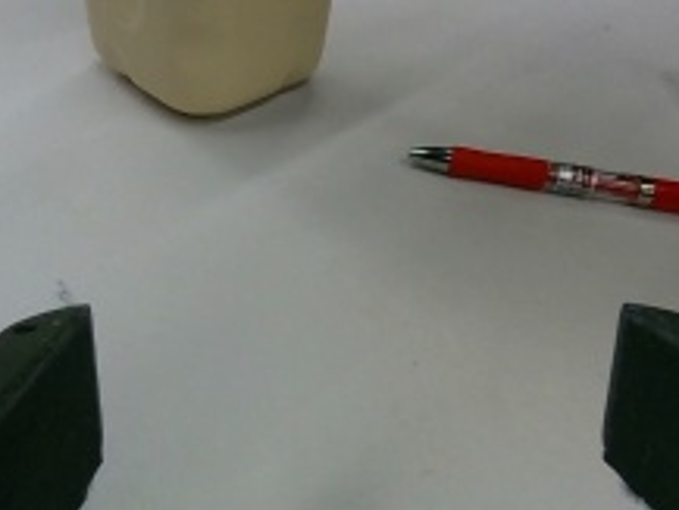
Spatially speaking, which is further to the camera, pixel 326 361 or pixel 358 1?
pixel 358 1

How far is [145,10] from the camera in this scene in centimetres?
25.6

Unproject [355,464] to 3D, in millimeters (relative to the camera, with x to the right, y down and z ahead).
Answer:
(4, 56, 180)

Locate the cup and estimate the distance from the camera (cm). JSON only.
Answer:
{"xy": [208, 4], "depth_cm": 24.8}

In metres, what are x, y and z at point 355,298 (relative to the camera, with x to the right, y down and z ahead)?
(0.005, 0.015, 0.226)

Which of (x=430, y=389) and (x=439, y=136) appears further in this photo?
(x=439, y=136)

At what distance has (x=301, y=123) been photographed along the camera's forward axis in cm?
29.8

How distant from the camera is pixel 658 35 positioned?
426mm

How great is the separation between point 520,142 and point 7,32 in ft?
0.807

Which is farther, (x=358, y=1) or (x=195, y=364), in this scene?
(x=358, y=1)

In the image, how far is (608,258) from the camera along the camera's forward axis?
261mm

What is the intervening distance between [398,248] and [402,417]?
0.239ft

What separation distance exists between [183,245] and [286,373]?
2.50 inches

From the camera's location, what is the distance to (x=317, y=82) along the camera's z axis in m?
0.327

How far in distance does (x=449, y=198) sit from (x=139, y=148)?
0.125 metres

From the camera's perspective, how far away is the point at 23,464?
71mm

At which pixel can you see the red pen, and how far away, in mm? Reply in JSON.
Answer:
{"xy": [592, 183], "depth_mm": 280}

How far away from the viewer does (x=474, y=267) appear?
24.6 centimetres

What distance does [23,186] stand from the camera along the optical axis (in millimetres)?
242
